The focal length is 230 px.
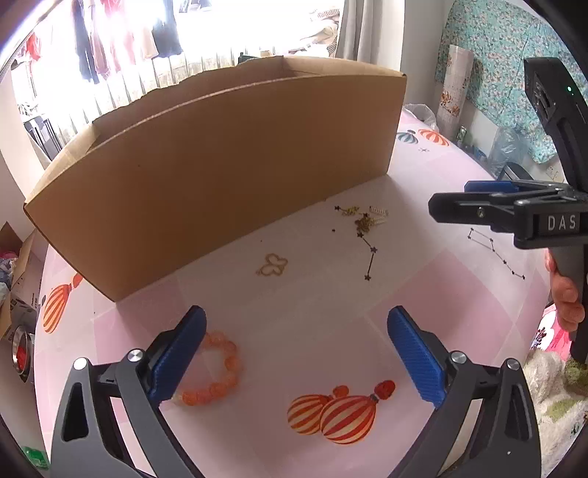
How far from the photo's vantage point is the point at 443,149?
266mm

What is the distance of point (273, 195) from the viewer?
158 mm

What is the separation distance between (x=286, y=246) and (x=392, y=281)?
8.0 cm

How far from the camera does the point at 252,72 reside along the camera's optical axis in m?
0.242

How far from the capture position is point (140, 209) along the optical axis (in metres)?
0.105

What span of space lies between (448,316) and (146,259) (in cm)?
21.0

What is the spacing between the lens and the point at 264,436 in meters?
0.088

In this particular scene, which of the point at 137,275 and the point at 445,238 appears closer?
the point at 137,275

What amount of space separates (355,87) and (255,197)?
0.104 m

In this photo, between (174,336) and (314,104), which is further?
(314,104)

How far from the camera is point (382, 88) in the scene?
13.0 cm

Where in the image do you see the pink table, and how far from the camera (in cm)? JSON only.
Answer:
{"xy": [316, 302], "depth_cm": 13.7}

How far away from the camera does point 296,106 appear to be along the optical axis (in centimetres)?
11.3

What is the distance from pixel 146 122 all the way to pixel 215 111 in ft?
0.113

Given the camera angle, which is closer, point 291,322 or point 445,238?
point 291,322

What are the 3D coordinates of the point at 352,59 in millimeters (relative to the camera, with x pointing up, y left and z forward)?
(1238, -382, 1062)

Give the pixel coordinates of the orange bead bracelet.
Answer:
[214,371]

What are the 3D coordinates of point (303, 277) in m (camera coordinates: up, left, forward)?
(-0.020, -0.006, 0.149)

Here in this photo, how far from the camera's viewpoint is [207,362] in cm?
11.4
